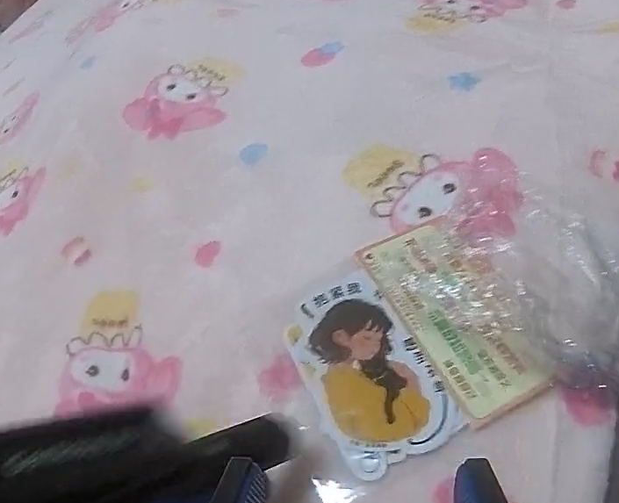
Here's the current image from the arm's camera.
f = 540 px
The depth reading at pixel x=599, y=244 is 9.3 inches.
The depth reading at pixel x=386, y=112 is 13.1 inches.
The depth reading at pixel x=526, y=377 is 8.1 inches.
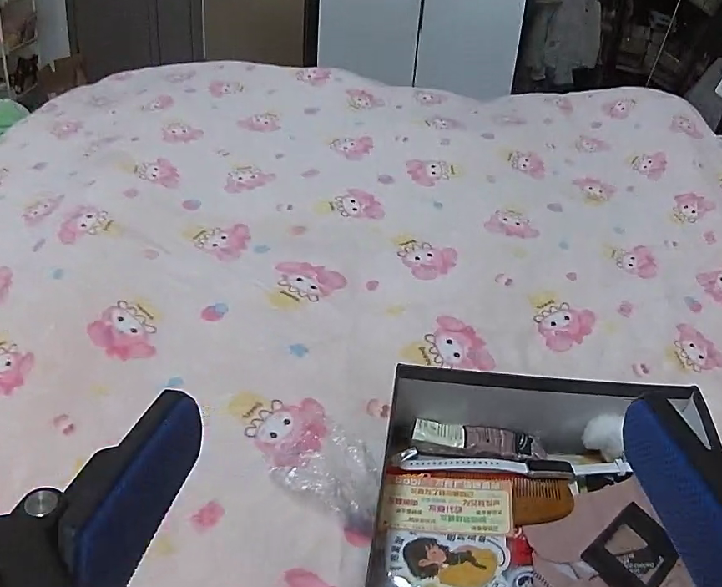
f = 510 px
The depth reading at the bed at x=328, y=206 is 30.7 inches.
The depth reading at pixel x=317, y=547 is 15.6 inches.
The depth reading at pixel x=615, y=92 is 43.9 inches.
